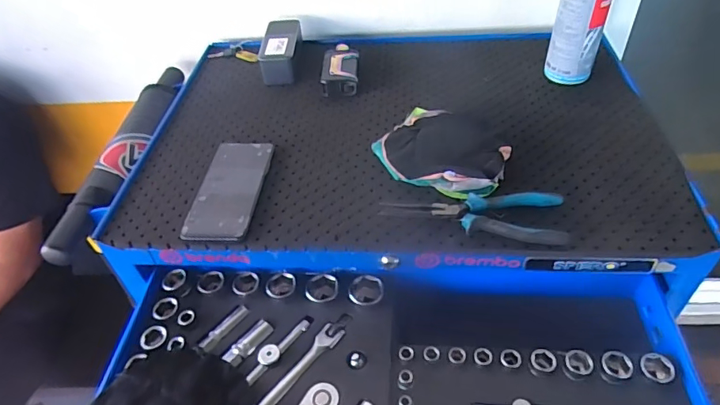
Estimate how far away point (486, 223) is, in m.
0.526
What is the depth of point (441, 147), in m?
0.596
